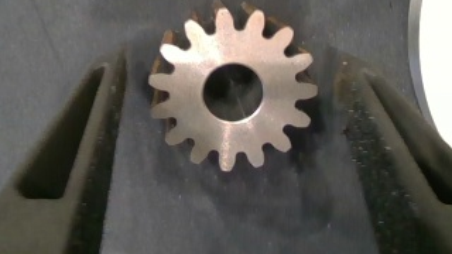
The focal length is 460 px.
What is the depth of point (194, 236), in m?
0.153
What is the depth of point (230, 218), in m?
0.151
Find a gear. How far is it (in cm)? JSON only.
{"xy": [230, 91], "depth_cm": 13.7}
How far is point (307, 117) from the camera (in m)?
0.123
